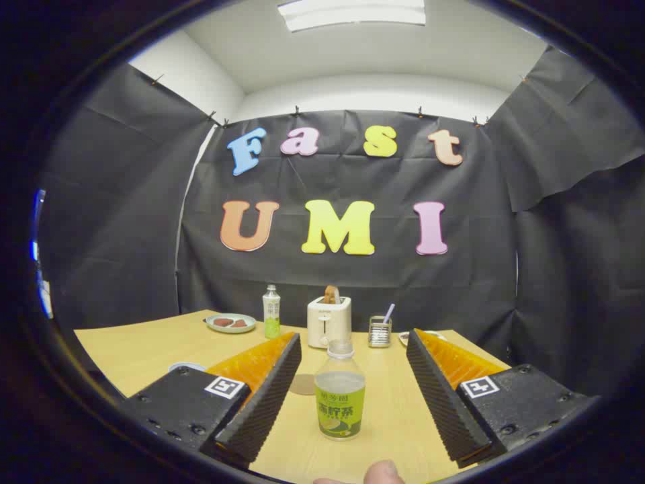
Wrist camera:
<question>So how much further back is the spot at (327, 227) than the spot at (356, 372), then? In cm, please.</question>
<answer>79.9 centimetres</answer>
<question>dist the spot at (527, 248) to the bottle at (339, 398)? In cm, please.</question>
<answer>97.1 centimetres</answer>
<question>what depth is the spot at (527, 248) at
In cm, please.</question>
<answer>61.0 centimetres</answer>
